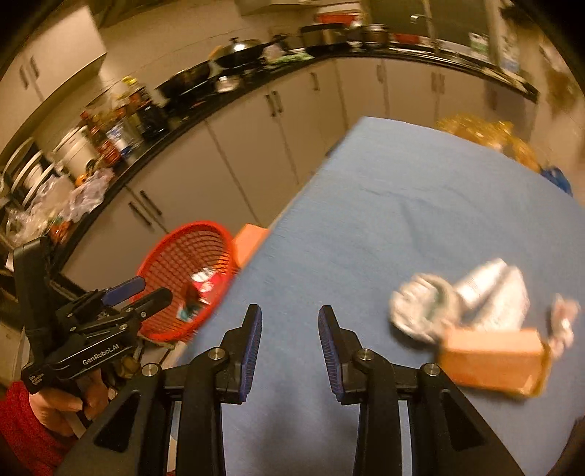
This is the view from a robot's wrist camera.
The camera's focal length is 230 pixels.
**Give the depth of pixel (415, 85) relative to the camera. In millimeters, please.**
968mm from the camera.

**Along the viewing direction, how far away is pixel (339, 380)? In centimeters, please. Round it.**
Approximately 7cm.

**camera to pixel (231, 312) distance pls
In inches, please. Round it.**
That's 10in.

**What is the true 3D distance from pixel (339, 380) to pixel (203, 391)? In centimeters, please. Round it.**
Around 5cm, point to point.

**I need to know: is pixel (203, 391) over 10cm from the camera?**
no

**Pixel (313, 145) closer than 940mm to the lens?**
no

